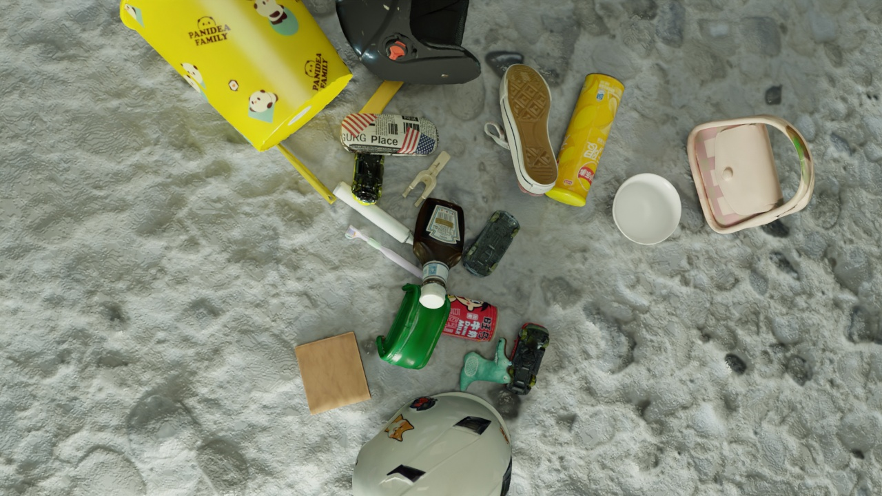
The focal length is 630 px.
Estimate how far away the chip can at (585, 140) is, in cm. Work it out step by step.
Edge pixels: (606, 74), (561, 203)
Real span across the view ≈ 22.8 cm
Span in the image = √((606 - 561)² + (203 - 74)²) = 137 px
Depth = focal length × real span / span in the image = 630 × 22.8 / 137 = 104.8 cm
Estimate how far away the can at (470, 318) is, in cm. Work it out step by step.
Edge pixels: (448, 314), (497, 324)
Real span across the view ≈ 8.0 cm
Span in the image = √((497 - 448)² + (324 - 314)²) = 50 px
Depth = focal length × real span / span in the image = 630 × 8.0 / 50 = 100.8 cm
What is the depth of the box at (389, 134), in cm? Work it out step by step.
Edge pixels: (340, 132), (438, 137)
Real span across the view ≈ 15.9 cm
Span in the image = √((438 - 340)² + (137 - 132)²) = 98 px
Depth = focal length × real span / span in the image = 630 × 15.9 / 98 = 102.2 cm
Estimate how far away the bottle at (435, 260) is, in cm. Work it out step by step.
Edge pixels: (445, 200), (428, 309)
Real span across the view ≈ 17.1 cm
Span in the image = √((445 - 428)² + (309 - 200)²) = 110 px
Depth = focal length × real span / span in the image = 630 × 17.1 / 110 = 97.9 cm
